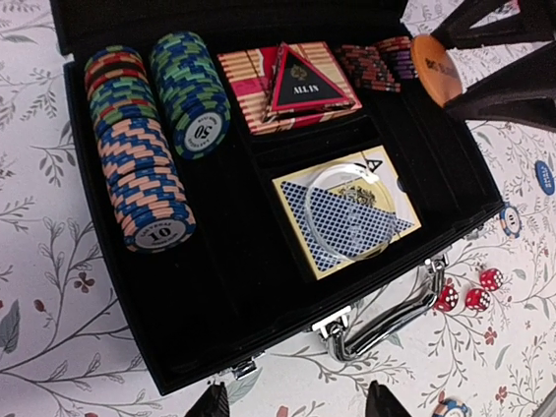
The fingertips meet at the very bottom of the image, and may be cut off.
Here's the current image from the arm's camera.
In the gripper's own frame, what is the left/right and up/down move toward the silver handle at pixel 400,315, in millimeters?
72 mm right, 64 mm down
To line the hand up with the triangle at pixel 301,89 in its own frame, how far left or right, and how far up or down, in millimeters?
2 mm right, 83 mm up
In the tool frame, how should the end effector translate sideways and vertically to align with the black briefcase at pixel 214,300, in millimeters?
47 mm left, 24 mm down
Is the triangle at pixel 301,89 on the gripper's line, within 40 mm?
no
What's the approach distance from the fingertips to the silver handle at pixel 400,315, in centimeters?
about 11.6 cm
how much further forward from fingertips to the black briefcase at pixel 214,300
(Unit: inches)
about 3.2 in
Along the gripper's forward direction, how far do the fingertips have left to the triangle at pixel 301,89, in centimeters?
about 16.4 cm
